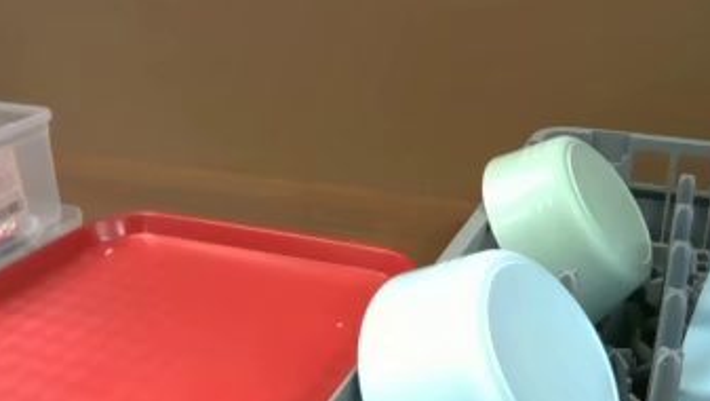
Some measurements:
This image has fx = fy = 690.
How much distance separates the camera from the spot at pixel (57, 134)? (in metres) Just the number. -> 0.819
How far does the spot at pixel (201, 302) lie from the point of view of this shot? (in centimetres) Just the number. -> 49.9
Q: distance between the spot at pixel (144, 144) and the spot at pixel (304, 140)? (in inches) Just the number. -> 7.7
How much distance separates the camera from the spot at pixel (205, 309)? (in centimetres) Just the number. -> 48.9
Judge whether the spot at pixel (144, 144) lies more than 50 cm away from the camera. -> Yes.
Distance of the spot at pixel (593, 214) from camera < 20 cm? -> No.
